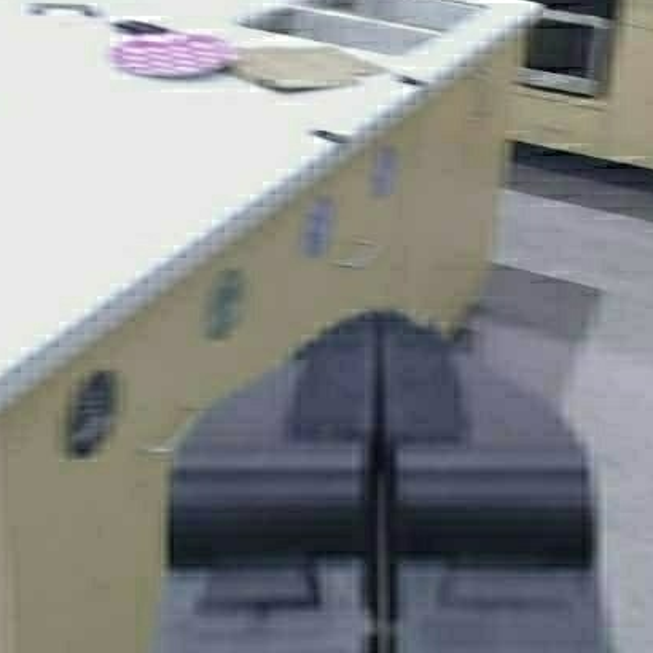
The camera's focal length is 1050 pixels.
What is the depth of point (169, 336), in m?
1.15
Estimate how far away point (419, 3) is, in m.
2.60
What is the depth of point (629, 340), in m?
2.96
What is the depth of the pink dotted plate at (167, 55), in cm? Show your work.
True size ≈ 20.0 cm
Endpoints: (112, 55), (236, 55)
Apparent size = 236 - 112 = 124 px
Depth = focal length · true size / apparent size = 1050 · 20.0 / 124 = 169.4 cm
